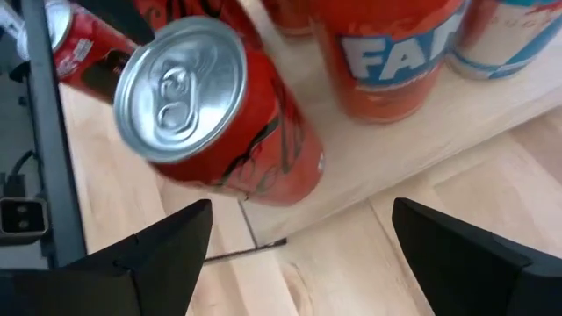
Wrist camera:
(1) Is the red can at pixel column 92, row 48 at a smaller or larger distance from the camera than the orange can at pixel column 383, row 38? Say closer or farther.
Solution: Farther
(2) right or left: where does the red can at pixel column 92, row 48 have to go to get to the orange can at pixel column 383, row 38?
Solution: Right
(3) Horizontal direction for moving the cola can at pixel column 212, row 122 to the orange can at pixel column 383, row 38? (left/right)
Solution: Right
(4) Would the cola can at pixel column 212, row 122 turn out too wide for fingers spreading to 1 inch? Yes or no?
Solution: Yes
